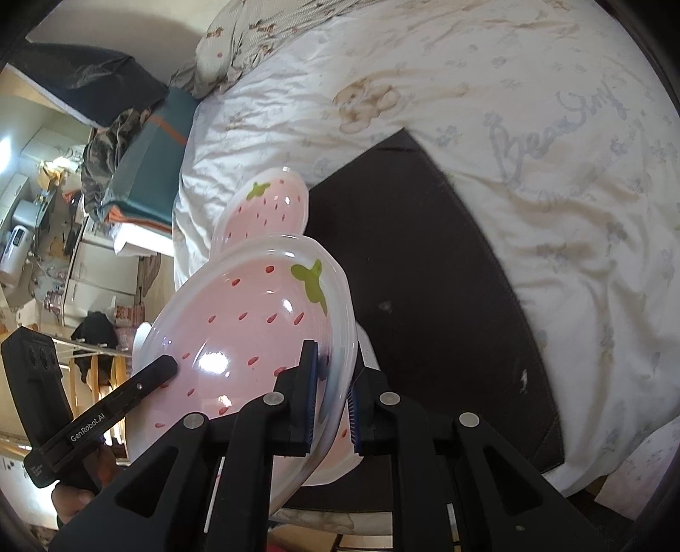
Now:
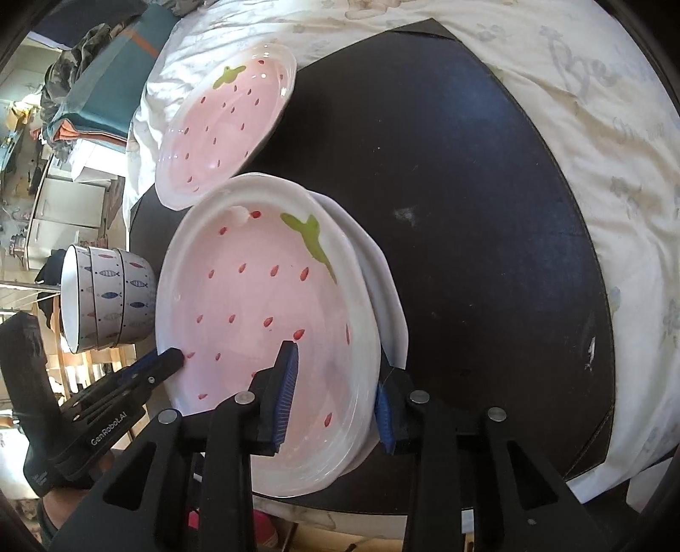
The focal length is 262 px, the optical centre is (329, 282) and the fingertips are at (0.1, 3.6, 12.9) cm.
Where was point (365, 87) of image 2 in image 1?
[357, 207]
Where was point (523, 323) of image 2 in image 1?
[468, 364]
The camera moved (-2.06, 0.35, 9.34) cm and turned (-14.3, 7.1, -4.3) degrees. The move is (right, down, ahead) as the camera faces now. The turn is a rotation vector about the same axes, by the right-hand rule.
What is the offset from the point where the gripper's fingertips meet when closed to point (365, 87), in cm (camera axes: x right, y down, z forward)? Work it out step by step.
Match in image 1: (357, 207)
Lens distortion: too large to triangulate
Estimated depth ≈ 16.2 cm
Right of the camera ≈ 2.8 cm
Down from the camera ≈ -15.3 cm
Offset = (right, down, depth) - fingertips = (2.8, -15.3, 16.2) - (0.1, 3.6, 12.9) = (2.7, -18.9, 3.3) cm
Between the fingers? no
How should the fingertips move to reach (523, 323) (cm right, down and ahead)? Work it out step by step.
Match in image 1: (468, 364)
Lens distortion: too large to triangulate
Estimated depth ≈ 11.2 cm
Right of the camera ≈ 10.5 cm
Down from the camera ≈ 2.2 cm
Offset = (right, down, depth) - fingertips = (10.5, 2.2, 11.2) - (0.1, 3.6, 12.9) = (10.4, -1.4, -1.7) cm
Between the fingers? no
